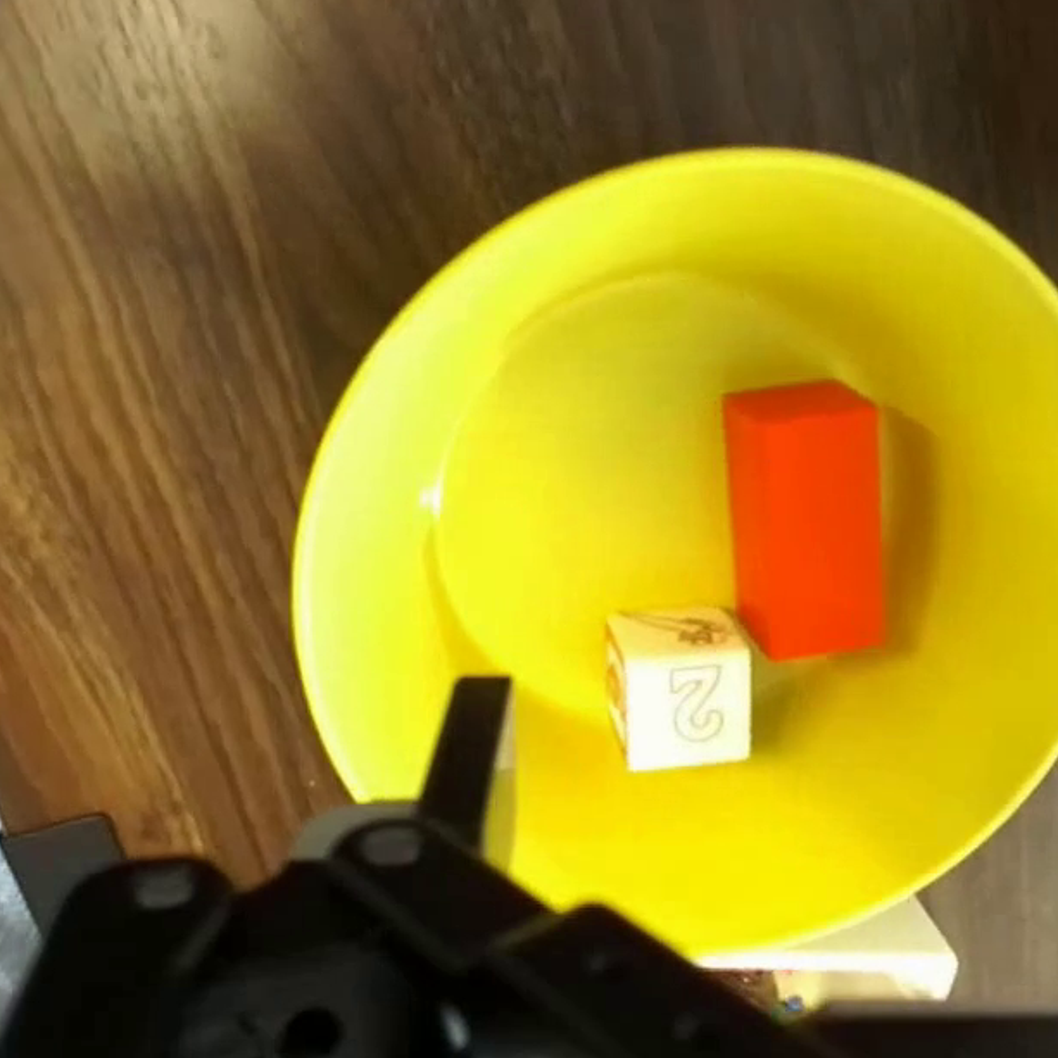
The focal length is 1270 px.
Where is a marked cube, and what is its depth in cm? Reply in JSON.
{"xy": [679, 654], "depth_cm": 29.9}
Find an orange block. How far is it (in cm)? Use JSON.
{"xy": [801, 425], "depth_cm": 28.1}
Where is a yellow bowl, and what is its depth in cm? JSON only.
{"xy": [710, 275], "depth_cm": 29.4}
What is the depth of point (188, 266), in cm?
28.1
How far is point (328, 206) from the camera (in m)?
0.282
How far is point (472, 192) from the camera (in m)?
0.287
